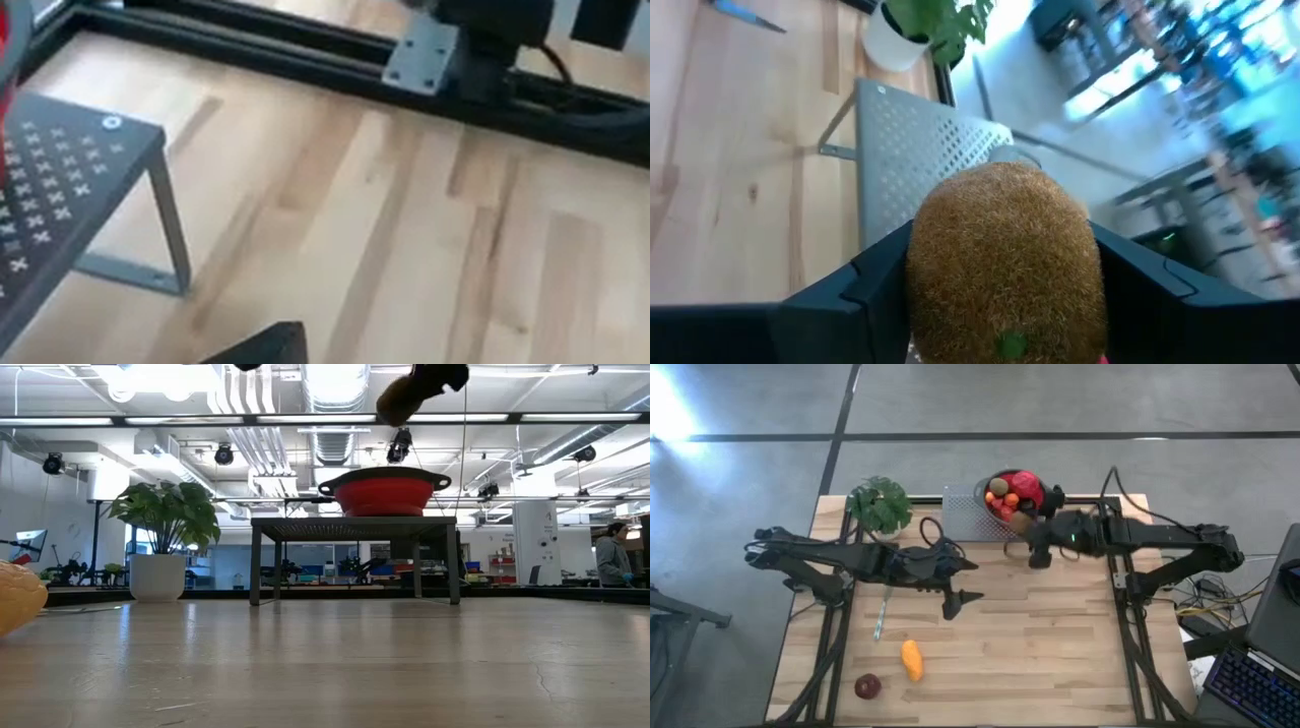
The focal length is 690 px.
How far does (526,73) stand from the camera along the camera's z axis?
2.089 ft

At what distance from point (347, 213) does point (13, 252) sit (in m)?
0.253

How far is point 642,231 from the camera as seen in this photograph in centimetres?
52.0

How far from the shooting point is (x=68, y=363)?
1.455ft

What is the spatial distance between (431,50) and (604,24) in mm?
311

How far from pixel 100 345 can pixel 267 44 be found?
326 millimetres

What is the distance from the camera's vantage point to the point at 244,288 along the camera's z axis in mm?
482

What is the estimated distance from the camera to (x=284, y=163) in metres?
0.571

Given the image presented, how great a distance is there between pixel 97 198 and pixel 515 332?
10.65 inches

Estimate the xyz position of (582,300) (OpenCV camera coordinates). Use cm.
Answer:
(18.5, 8.6, 47.0)

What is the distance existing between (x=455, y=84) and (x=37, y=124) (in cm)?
35.0

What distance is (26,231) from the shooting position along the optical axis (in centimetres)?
34.0

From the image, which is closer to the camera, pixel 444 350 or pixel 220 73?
pixel 444 350

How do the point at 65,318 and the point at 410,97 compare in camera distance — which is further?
the point at 410,97

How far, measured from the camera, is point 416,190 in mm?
551

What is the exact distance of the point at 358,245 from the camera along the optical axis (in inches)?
20.08

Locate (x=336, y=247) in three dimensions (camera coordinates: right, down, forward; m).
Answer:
(0.009, 0.048, 0.508)

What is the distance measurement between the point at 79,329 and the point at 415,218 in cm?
23.7

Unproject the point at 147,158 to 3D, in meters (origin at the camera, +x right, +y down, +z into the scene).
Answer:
(-0.089, -0.011, 0.385)

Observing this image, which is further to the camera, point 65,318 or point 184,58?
point 184,58

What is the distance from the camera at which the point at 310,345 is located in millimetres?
449
